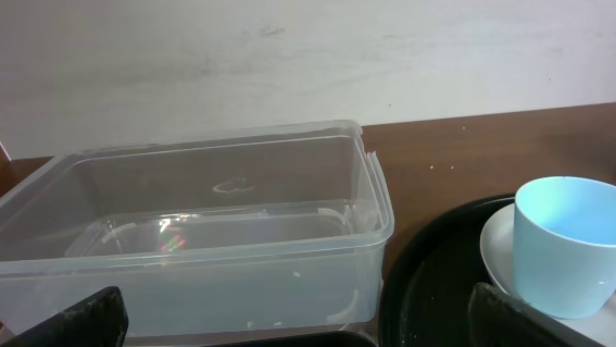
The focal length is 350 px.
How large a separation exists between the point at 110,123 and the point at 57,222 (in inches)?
11.87

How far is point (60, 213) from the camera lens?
35.6 cm

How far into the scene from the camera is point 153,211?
0.421 meters

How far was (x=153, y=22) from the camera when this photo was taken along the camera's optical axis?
52.9 centimetres

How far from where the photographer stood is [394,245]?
35.6 cm

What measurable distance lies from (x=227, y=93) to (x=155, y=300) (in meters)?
0.412

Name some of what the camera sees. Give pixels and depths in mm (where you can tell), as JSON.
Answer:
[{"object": "blue cup", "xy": [576, 245], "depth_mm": 216}, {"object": "clear tub", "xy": [190, 233]}]

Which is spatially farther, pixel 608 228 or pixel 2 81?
pixel 2 81

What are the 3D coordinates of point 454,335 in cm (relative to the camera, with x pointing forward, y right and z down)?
(26.4, 11.0, 12.2)

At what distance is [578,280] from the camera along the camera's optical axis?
232 mm

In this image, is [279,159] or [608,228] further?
[279,159]

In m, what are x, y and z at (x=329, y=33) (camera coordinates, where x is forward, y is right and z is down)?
(0.546, 0.033, -0.216)

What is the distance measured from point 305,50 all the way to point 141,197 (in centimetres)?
32.8

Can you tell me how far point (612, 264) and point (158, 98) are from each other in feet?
1.970

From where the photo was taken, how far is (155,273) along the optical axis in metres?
0.223

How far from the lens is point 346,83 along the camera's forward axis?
585 mm

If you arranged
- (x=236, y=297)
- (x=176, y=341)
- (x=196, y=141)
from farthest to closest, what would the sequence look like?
1. (x=196, y=141)
2. (x=176, y=341)
3. (x=236, y=297)

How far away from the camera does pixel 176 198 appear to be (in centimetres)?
41.3
